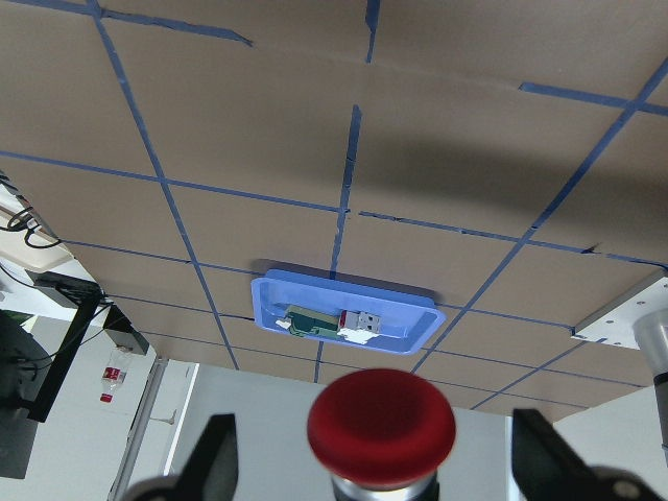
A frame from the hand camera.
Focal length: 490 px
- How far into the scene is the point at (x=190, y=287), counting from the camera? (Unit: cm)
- The depth is 93.7cm.
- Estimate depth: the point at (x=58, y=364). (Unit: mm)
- Depth: 1171mm.
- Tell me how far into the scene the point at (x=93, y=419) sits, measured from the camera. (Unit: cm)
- Close to 208.6cm.
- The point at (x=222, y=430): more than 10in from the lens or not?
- no
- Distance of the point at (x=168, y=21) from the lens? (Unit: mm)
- Maybe 418mm.
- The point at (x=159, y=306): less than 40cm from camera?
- no
